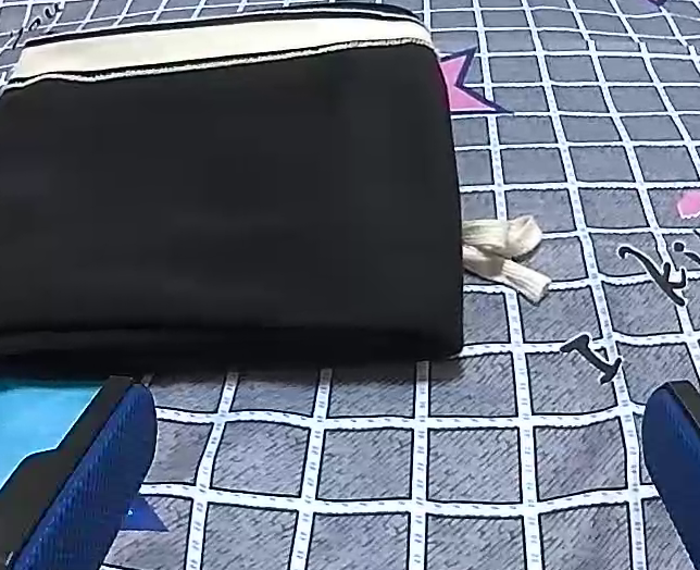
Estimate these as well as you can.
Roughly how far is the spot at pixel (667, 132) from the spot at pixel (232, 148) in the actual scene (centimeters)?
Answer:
27.7
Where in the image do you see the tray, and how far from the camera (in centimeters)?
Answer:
can't see any tray
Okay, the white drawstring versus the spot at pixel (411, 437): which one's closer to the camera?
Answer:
spot at pixel (411, 437)
